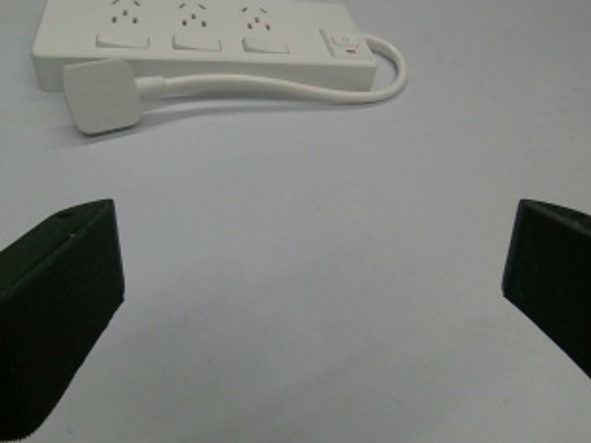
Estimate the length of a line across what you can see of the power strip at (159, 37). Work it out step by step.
Real size ≈ 20.6 cm
Endpoints: (37, 37), (363, 37)
Size in the image = 363 - 37 = 326 px
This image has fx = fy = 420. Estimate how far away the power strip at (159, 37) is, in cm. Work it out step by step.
Distance from the camera = focal length × real size / size in the image = 420 × 20.6 / 326 = 26.5 cm
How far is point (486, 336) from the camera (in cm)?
19.0
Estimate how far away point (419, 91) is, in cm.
30.6
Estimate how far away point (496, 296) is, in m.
0.20
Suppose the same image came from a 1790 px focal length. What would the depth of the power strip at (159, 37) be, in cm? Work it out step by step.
Distance from the camera = focal length × real size / size in the image = 1790 × 20.6 / 326 = 113.1 cm
